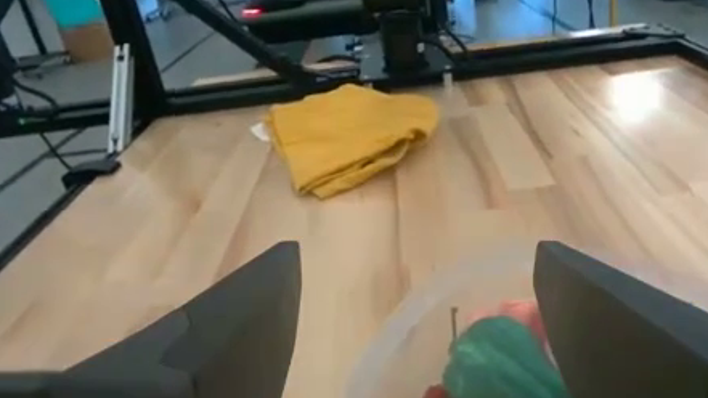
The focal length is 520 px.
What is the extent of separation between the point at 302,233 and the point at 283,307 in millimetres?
338

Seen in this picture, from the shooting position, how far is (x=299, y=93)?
0.721 m

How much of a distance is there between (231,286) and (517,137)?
0.484m

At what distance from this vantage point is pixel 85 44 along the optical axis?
434.9cm

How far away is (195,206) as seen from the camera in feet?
1.638

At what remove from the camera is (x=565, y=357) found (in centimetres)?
9.4

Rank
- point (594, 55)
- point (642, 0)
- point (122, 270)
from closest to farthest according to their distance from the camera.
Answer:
point (122, 270) → point (594, 55) → point (642, 0)

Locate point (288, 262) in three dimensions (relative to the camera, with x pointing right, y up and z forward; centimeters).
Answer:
(-1.2, -1.1, 9.6)

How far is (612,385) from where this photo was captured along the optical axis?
0.080 m

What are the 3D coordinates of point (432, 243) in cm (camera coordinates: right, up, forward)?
(5.9, -3.3, 39.0)

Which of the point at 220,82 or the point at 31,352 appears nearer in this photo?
the point at 31,352

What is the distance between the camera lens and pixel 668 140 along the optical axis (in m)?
0.471

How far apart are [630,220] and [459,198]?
131 mm

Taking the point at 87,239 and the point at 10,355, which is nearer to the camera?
the point at 10,355

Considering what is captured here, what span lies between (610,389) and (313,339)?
0.258 m

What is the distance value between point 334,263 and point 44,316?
0.689 feet

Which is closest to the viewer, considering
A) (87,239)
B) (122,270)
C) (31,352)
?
(31,352)

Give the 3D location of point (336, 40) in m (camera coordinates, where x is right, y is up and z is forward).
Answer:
(-0.035, 0.317, 1.037)

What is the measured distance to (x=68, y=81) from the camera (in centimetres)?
387.3

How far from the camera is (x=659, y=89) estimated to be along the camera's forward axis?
578 millimetres

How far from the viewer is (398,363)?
11.67 inches

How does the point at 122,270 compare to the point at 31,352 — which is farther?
the point at 122,270

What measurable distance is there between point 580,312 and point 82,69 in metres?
4.709
